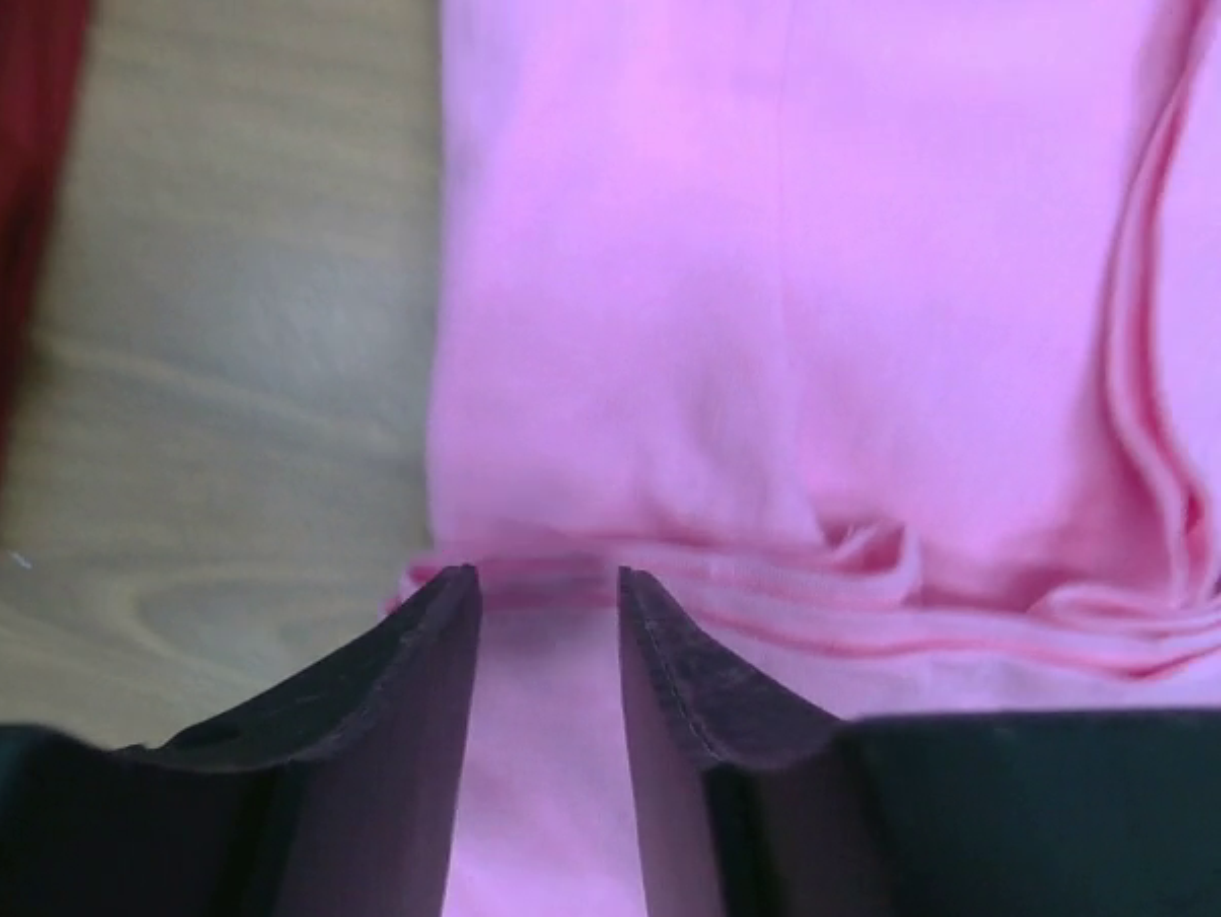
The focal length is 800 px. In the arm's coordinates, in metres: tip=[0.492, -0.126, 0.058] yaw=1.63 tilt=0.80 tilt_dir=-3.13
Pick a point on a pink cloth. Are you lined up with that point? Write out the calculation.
Pink cloth: pixel (830, 291)
Where the gripper would land if it went straight down: (545, 557)
Error right in the image ≈ 0.062 m
Error up in the image ≈ 0.057 m
Image right, in the arm's axes = (cos(yaw), sin(yaw)) = (cos(1.63), sin(1.63)) = (-0.059, 0.998)
Image up, in the arm's axes = (-sin(yaw), cos(yaw)) = (-0.998, -0.059)
Move = error right * image right + error up * image up = 0.062 * (-0.059, 0.998) + 0.057 * (-0.998, -0.059) = (-0.061, 0.059) m
New position = tip + move = (0.492, -0.126) + (-0.061, 0.059) = (0.431, -0.067) m
Length of the move = sqrt((-0.061)^2 + 0.059^2) = 0.085 m
Lined up (within 0.02 m)? 0.085 >= 0.02, so no
